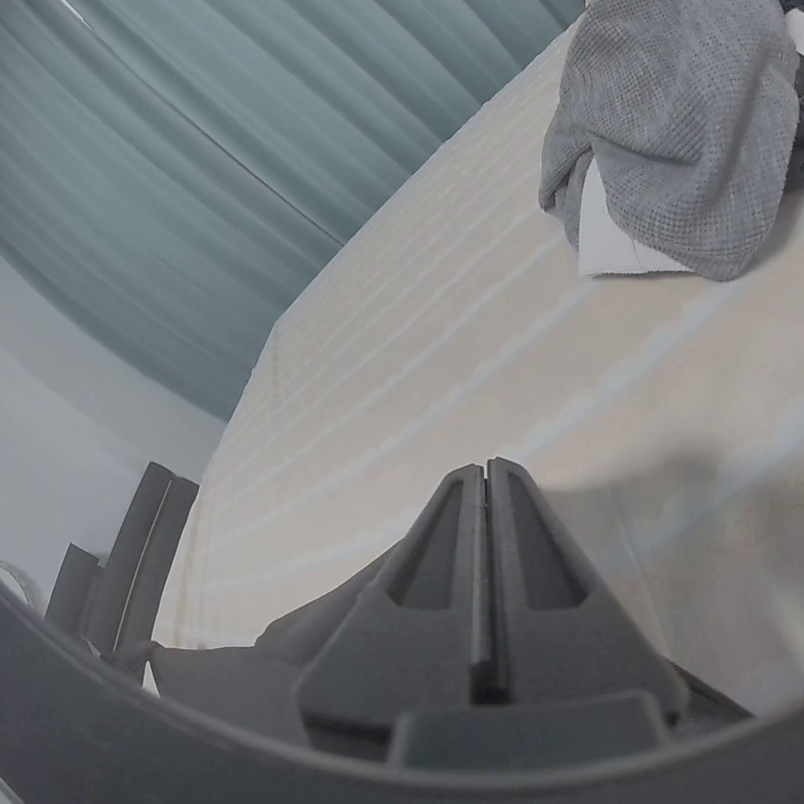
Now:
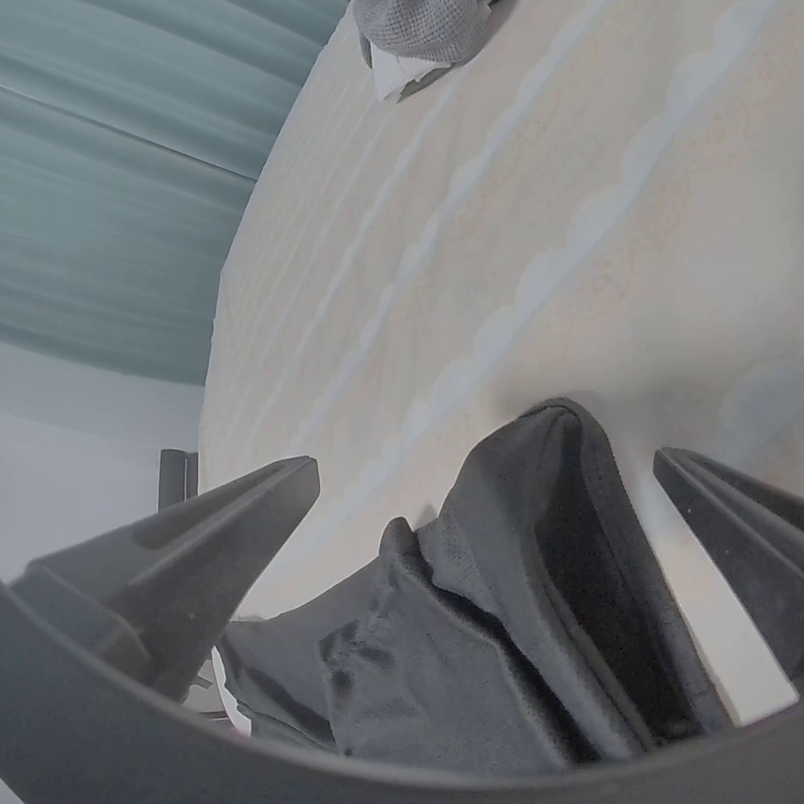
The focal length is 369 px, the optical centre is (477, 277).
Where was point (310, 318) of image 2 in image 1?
[420, 501]
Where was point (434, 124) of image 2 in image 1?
[677, 351]
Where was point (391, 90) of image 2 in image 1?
[606, 271]
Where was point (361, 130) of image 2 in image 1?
[527, 285]
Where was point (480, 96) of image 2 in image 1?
[762, 349]
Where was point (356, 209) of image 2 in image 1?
[521, 399]
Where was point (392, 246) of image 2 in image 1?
[598, 497]
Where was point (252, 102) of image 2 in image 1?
[361, 172]
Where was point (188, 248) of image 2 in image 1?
[251, 286]
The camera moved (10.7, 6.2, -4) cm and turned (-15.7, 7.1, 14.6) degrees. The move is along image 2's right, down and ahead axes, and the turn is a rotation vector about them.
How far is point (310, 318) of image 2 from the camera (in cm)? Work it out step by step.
In image 1: (420, 501)
Lens distortion: too large to triangulate
Depth by eye ≈ 30.4 cm
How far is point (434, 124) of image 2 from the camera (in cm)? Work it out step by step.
In image 1: (677, 351)
Lens distortion: too large to triangulate
Depth by eye ≈ 22.4 cm
